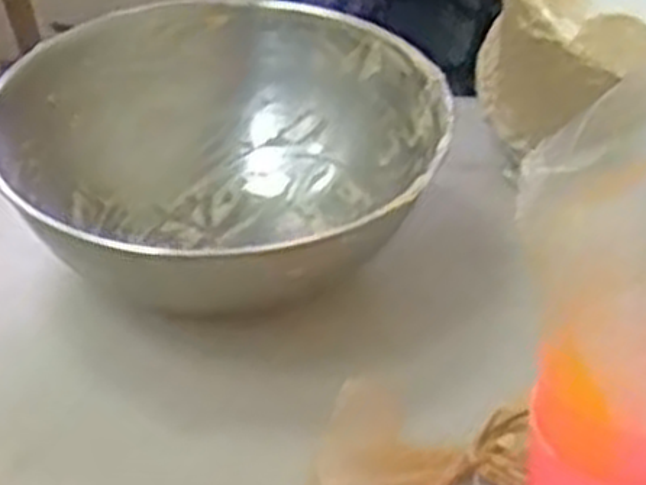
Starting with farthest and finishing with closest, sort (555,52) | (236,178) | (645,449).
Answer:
(236,178) > (555,52) > (645,449)

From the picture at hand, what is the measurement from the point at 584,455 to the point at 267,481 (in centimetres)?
18.5

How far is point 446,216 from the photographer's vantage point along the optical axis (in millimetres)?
711

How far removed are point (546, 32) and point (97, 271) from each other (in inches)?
11.52

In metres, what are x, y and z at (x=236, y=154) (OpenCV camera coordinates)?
(-0.055, -0.057, 0.725)

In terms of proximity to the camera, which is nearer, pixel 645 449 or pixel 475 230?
pixel 645 449

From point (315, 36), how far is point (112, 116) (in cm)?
13.6

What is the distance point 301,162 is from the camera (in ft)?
2.340

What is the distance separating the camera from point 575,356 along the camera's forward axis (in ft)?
1.269

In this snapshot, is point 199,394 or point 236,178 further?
point 236,178

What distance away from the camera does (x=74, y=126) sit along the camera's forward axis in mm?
689

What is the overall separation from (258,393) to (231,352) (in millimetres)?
33

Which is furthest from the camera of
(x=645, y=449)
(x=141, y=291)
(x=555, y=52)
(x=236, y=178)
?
(x=236, y=178)

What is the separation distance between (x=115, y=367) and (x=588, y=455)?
11.34 inches

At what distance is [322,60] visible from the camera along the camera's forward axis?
2.340 feet

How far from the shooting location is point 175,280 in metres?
0.537

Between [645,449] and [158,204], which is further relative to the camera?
[158,204]

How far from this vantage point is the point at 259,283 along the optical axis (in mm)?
547

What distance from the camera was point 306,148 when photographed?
0.714m

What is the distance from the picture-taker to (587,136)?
1.176 ft

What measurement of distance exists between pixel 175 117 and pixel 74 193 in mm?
98

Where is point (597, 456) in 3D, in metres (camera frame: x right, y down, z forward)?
(0.091, 0.071, 0.386)

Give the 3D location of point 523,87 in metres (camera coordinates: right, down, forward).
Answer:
(0.124, -0.096, 0.703)
